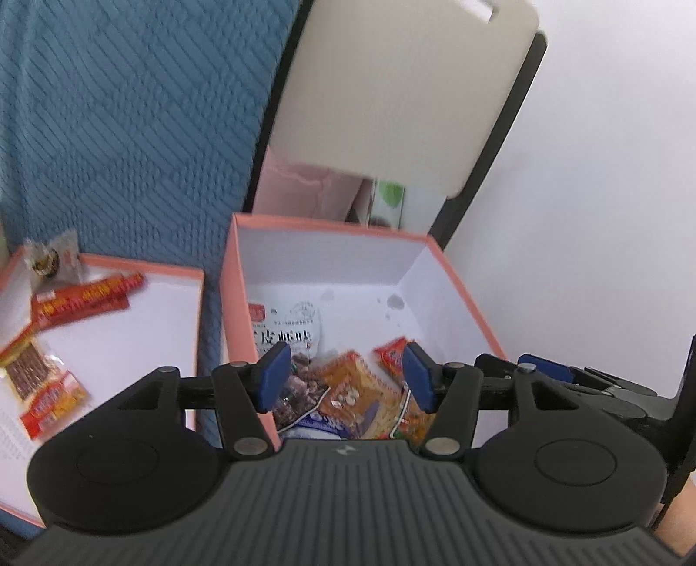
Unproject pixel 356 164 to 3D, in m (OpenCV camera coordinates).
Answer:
(0.013, -0.138, 0.382)

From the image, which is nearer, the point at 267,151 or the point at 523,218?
the point at 267,151

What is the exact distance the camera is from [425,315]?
47.6 cm

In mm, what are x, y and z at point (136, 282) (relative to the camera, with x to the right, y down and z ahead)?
(-278, 6, 373)

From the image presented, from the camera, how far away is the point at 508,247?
1.850 ft

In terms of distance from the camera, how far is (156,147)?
0.931 ft

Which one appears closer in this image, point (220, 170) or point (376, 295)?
point (220, 170)

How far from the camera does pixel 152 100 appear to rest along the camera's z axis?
24.6 centimetres

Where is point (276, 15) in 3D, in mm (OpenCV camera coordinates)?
(-62, -232, 216)

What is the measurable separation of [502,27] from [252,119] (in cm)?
32.2

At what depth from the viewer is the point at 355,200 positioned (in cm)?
114.3

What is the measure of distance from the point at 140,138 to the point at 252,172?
0.441 feet

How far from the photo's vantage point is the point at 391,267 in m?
0.496

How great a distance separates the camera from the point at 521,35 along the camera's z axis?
0.947 feet

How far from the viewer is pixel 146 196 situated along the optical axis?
12.75 inches

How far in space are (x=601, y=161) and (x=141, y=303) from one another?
72.7 cm

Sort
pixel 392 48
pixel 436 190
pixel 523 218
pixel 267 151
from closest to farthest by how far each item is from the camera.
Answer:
pixel 392 48 → pixel 267 151 → pixel 436 190 → pixel 523 218

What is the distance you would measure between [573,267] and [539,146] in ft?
0.768

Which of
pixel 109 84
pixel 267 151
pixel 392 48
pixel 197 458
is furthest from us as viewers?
pixel 267 151

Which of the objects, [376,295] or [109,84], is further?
[376,295]

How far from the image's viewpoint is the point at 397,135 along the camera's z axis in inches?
14.32

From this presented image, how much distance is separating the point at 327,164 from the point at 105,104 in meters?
0.268

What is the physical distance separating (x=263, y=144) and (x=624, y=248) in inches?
20.63
